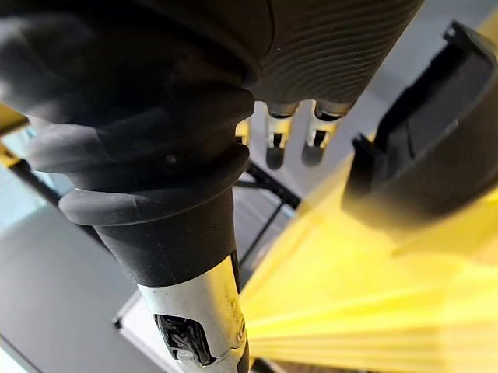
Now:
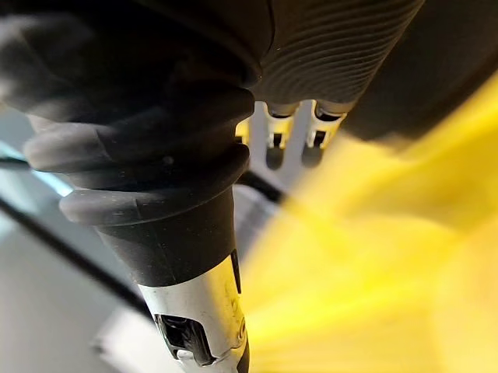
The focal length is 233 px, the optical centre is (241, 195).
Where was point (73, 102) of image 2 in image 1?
on the gripper
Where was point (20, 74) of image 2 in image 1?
on the gripper
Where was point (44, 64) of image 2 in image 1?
on the gripper
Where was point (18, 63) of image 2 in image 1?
on the gripper
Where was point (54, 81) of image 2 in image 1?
on the gripper
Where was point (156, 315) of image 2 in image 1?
on the gripper
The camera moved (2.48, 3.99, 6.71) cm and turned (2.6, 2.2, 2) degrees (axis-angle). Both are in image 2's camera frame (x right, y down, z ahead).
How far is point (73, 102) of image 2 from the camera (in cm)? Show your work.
Match in image 1: it moves with the camera, so can't triangulate
Depth by eye ≈ 4.8 cm
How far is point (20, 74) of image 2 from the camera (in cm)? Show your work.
Match in image 1: it moves with the camera, so can't triangulate
Depth by eye ≈ 4.3 cm
